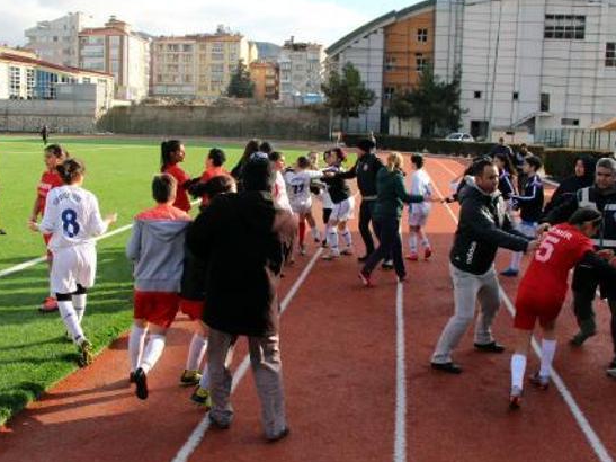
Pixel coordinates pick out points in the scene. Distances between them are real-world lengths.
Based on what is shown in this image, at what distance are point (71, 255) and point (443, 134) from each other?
62.6 meters

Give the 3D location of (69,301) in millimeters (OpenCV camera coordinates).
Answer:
(-2193, 647, 6502)

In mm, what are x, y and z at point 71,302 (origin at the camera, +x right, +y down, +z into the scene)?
(-2188, 662, 6550)

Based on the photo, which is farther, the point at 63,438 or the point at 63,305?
the point at 63,305

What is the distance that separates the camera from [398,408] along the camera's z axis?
19.7 feet

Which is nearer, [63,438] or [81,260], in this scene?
[63,438]

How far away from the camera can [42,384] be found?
603cm

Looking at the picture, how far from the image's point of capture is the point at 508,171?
39.4 ft

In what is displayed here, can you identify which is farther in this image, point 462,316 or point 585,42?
point 585,42

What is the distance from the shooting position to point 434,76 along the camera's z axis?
216 feet

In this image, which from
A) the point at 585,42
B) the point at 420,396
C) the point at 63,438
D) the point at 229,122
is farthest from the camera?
the point at 229,122

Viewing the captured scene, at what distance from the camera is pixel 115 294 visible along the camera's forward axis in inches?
368

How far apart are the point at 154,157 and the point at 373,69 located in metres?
36.6

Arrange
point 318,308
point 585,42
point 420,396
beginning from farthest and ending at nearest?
point 585,42 > point 318,308 > point 420,396

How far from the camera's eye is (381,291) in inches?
397

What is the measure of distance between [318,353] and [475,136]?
6228cm

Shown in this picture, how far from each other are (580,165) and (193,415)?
5.09m

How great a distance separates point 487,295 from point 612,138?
105 feet

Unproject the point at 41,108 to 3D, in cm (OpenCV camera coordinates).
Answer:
(-2820, -1291, 7463)

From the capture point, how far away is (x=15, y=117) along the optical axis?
74905 mm

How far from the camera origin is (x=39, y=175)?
25.2 m

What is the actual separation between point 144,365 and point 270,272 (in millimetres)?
1426

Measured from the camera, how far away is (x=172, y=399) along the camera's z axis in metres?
6.02
